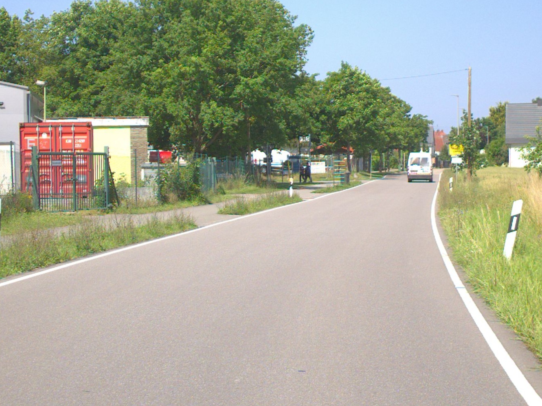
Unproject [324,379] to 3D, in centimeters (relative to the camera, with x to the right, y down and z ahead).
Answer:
(37, 122, 977)

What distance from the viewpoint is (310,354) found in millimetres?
11151

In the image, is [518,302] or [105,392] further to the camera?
[518,302]

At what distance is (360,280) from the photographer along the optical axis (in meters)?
18.5

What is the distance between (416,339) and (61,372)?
348 cm

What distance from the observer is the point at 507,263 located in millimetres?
17278

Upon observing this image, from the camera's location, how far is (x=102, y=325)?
42.8 ft

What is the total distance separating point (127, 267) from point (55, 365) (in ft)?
33.1

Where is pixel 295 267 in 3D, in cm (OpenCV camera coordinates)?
(36, 95, 2077)

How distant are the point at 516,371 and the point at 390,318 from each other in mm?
3749

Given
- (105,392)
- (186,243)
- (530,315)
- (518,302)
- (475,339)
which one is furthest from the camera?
(186,243)

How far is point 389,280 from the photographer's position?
18545mm

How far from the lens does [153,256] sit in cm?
2344

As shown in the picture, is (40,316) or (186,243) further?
(186,243)

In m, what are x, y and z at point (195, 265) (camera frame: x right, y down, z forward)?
(-1.16, 0.94, 21.31)

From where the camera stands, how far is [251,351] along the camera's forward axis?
11308 mm

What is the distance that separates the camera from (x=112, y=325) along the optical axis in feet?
42.8

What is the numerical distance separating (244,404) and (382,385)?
1216 mm

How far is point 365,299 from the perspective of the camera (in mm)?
15833

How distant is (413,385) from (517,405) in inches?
36.6

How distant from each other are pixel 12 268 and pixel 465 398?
11.0 meters

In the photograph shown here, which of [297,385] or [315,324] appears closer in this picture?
[297,385]

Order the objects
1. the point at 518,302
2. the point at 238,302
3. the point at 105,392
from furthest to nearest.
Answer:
the point at 238,302 > the point at 518,302 > the point at 105,392
